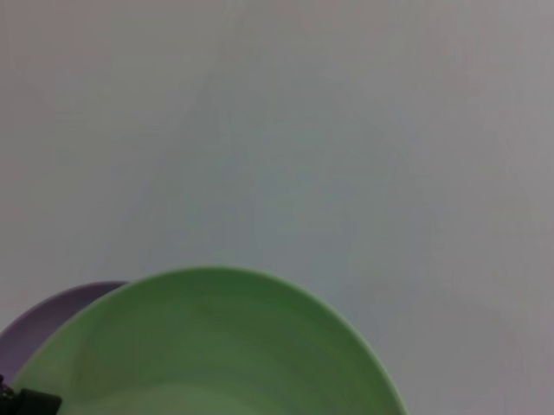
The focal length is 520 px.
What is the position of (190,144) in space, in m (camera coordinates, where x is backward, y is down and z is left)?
(-0.657, -0.080, 0.115)

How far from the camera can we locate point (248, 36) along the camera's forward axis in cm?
68.2

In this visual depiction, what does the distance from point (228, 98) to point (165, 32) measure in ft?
0.42

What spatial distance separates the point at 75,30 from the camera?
70.3 centimetres

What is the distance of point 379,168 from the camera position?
24.44 inches

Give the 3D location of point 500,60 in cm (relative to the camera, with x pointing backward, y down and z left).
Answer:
(-63.1, -17.6, -25.9)

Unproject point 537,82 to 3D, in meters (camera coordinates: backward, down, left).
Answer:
(-0.619, -0.148, -0.297)

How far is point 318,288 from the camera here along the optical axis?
1.959ft

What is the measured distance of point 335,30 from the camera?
2.195 ft

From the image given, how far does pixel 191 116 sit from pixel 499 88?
14.70 inches

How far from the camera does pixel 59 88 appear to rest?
0.69m

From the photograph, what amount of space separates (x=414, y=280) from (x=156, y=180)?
33.1cm

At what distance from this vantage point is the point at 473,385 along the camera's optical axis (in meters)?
0.55

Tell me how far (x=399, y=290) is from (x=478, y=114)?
227mm

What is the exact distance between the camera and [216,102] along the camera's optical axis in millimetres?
666

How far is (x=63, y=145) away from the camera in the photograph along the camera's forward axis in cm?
67.0

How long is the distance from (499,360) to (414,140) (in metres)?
0.26

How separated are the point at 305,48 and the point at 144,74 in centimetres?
21.1
